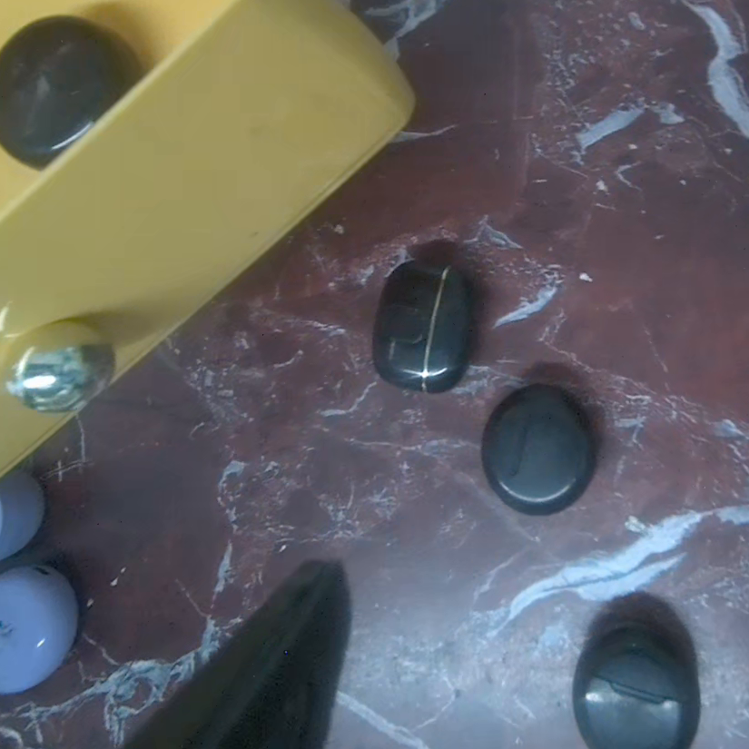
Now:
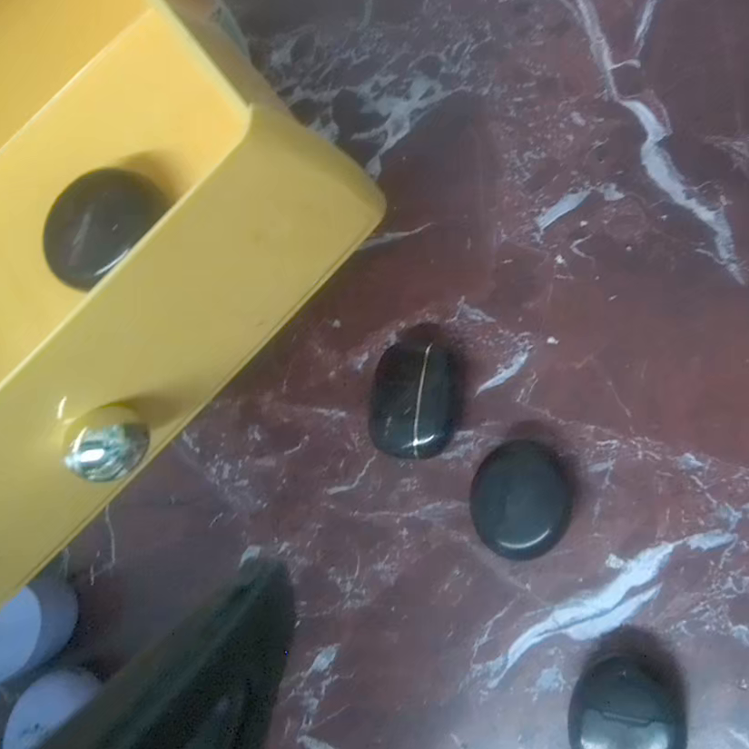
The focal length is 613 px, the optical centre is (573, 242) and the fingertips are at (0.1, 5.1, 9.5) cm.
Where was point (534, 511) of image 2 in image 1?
[553, 463]
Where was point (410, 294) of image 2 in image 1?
[425, 206]
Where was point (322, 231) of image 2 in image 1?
[334, 127]
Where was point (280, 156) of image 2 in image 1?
[289, 27]
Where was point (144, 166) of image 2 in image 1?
[114, 19]
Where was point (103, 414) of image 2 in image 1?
[56, 332]
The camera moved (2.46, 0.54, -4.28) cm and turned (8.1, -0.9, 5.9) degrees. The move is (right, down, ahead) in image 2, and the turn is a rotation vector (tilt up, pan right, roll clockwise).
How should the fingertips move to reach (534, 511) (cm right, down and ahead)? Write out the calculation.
In image 1: (553, 463)
Lens distortion: small
Corrected for the turn = (553, 463) rotated by (-8.1, 0.9, -5.9) degrees = (591, 567)
Parallax in x = 591 - 534 = 57 px
Pixels from centre = 591 - 573 = 18 px
Depth = (focal length * move right - pixels from centre * move ahead) / parallax = (613 * 2.46 - 18 * (-4.28)) / 57 = (1507.98 - (-77.04)) / 57 = 1585.02 / 57 = 27.8 cm
Right of the camera ≈ -1.8 cm
Down from the camera ≈ 11.4 cm
Offset = (right, down, depth) - fingertips = (-1.8, 11.4, 27.8) - (0.1, 5.1, 9.5) = (-1.9, 6.3, 18.3) cm
Is that point where the fingertips would close? no
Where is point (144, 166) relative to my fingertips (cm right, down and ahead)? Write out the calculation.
In image 1: (114, 19)
Lens distortion: small
Corrected for the turn = (114, 19) rotated by (-8.1, 0.9, -5.9) degrees = (129, 160)
Parallax in x = 129 - 144 = -15 px
Pixels from centre = 129 - 573 = -444 px
Depth = (focal length * move right - pixels from centre * move ahead) / parallax = (613 * 2.46 - (-444) * (-4.28)) / (-15) = (1507.98 - 1900.32) / (-15) = -392.34 / (-15) = 26.2 cm
Right of the camera ≈ -18.3 cm
Down from the camera ≈ -3.0 cm
Offset = (right, down, depth) - fingertips = (-18.3, -3.0, 26.2) - (0.1, 5.1, 9.5) = (-18.4, -8.1, 16.7) cm
Is that point where the fingertips would close? no
